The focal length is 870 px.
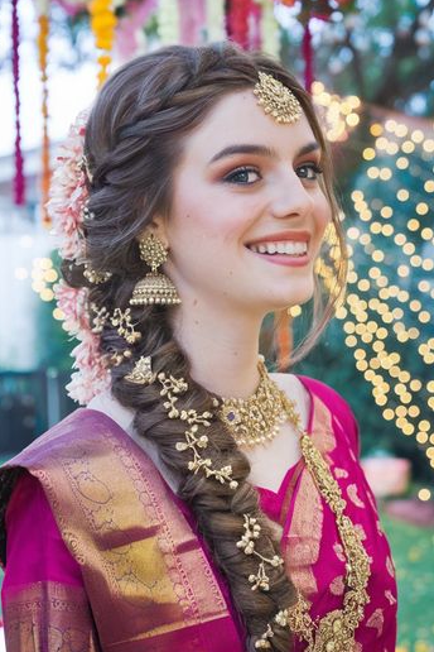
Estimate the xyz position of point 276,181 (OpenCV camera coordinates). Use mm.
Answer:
(100, -241, 1452)

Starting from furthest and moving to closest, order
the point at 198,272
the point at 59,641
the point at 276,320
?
the point at 276,320
the point at 198,272
the point at 59,641

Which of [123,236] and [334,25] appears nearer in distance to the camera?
[123,236]

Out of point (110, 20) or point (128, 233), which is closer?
point (128, 233)

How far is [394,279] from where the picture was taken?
5.51 m

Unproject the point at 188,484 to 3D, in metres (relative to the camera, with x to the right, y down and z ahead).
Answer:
(-0.05, 0.25, 1.39)

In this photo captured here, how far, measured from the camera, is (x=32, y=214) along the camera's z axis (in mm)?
6731

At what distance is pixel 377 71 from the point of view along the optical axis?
6.28 metres

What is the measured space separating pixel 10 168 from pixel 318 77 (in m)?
2.60

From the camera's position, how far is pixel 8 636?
1275mm

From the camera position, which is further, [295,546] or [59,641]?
[295,546]

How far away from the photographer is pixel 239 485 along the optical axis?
56.8 inches

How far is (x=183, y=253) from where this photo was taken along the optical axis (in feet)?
4.88

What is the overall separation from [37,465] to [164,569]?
0.83 ft

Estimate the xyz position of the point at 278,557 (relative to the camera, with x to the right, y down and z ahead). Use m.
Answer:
(0.10, 0.37, 1.39)

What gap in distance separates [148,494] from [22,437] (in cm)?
556

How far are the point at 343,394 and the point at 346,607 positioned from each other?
4744 millimetres

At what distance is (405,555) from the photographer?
5917 mm

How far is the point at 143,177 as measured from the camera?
1490 mm

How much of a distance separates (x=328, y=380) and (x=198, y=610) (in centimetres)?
493

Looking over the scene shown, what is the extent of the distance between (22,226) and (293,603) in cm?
584

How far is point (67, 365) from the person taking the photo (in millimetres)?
6982

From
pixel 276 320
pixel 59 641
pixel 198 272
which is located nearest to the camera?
pixel 59 641
